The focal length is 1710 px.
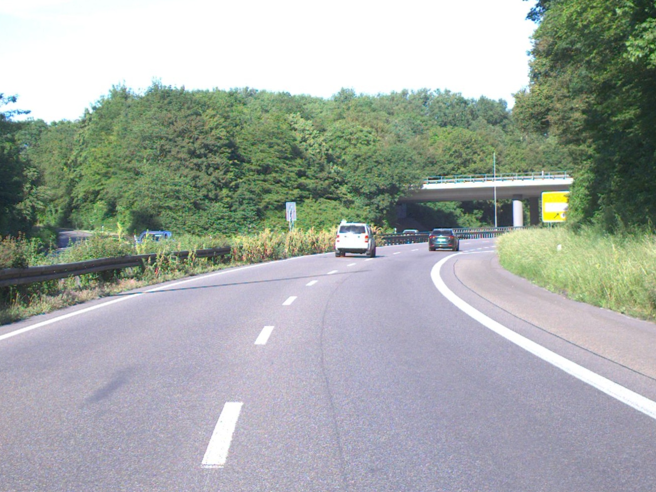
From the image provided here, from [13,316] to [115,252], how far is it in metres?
16.5

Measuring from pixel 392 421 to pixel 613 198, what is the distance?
5932cm

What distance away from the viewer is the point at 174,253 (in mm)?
48197

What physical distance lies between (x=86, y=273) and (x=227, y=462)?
2639 cm

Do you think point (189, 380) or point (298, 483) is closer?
point (298, 483)

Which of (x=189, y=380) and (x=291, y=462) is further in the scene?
(x=189, y=380)

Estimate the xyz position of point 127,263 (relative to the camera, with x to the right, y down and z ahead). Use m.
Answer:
(-5.05, 0.44, 43.02)

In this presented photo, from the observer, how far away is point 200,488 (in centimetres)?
1007

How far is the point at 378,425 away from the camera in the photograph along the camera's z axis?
45.0ft

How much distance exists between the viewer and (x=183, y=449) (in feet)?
38.7

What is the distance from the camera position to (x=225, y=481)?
10383 millimetres

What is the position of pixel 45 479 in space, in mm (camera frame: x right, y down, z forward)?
(-1719, 1410, 10385)

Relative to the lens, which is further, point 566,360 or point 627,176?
point 627,176

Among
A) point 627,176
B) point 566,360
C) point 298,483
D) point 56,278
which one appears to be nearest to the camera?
point 298,483

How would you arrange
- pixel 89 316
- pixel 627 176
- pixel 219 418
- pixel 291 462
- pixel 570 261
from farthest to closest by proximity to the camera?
pixel 627 176
pixel 570 261
pixel 89 316
pixel 219 418
pixel 291 462

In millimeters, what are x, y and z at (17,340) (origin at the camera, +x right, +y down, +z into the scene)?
(-4119, 1253, 22663)

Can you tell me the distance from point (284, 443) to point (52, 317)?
16.5m

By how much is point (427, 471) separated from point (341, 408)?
3893mm

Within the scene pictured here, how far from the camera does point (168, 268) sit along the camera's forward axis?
1949 inches

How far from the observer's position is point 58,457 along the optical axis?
11425mm

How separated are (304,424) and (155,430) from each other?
4.10 ft

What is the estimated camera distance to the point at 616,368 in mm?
19675

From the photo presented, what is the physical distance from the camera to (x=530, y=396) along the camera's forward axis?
16066 mm
